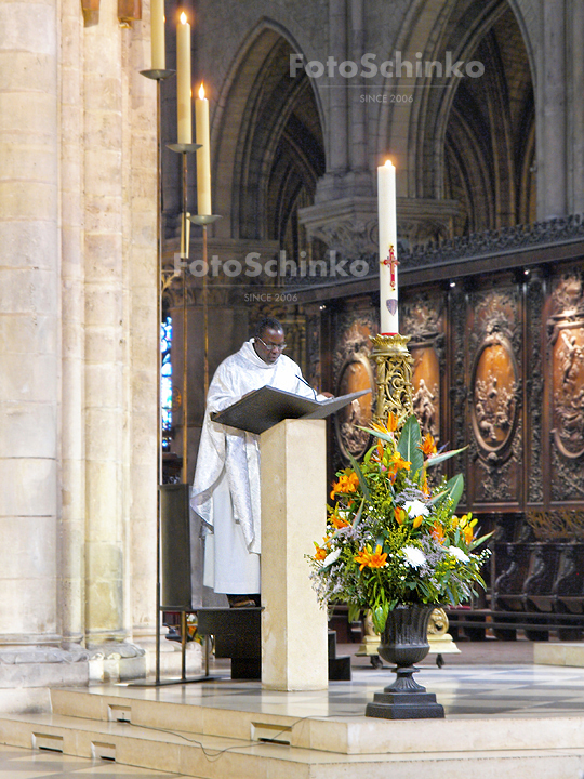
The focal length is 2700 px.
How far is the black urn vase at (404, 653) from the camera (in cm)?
929.2
